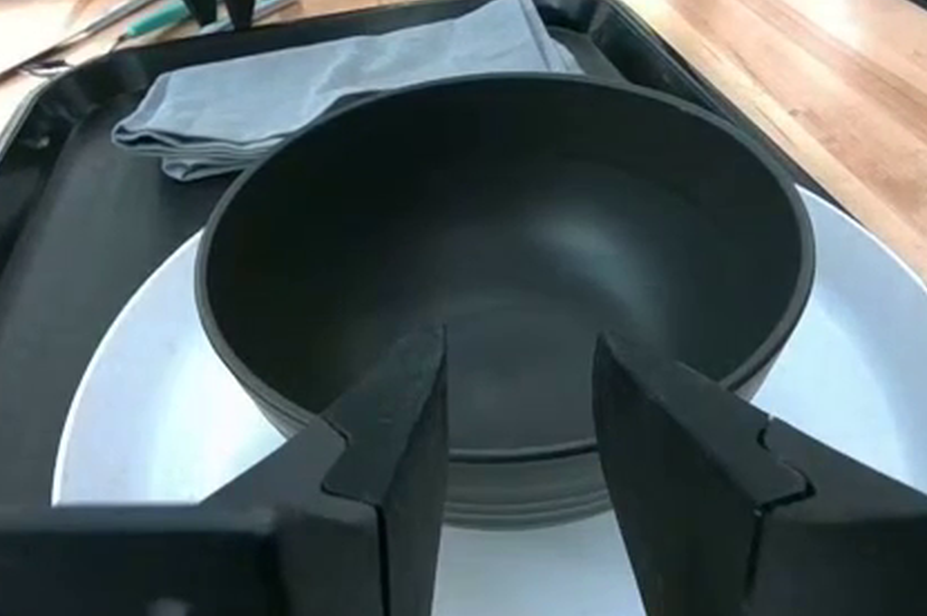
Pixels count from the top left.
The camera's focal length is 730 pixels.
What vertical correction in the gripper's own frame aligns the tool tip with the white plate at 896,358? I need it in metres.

0.052 metres down

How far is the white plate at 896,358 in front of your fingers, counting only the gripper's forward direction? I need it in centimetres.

~8.9 centimetres

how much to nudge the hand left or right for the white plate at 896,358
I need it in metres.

0.119 metres right

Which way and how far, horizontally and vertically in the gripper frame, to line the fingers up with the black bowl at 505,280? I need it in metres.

0.007 metres right; 0.045 metres down

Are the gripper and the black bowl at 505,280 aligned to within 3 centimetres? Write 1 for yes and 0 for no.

0

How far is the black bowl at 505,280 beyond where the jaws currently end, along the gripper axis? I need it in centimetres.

~13.0 centimetres

